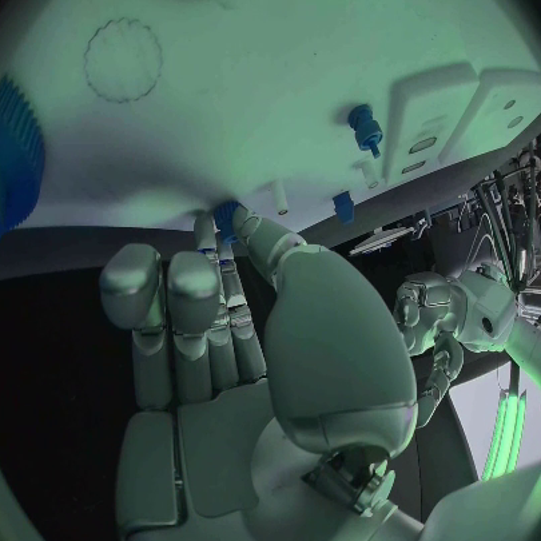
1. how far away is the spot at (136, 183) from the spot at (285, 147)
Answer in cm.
approximately 8.2 cm
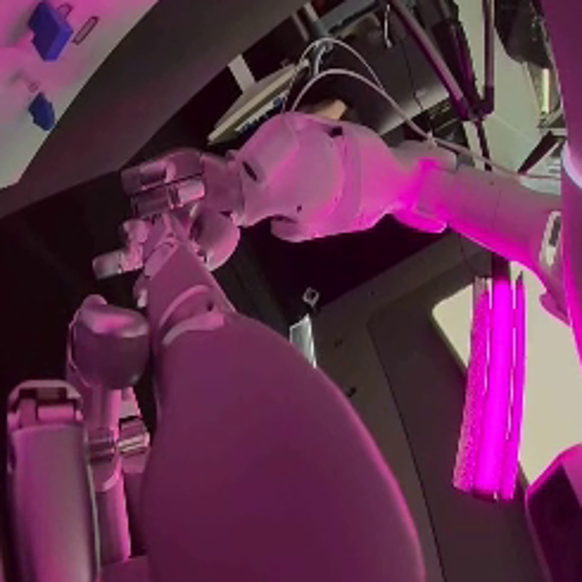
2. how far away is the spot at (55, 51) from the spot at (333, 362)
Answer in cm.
approximately 276.2 cm
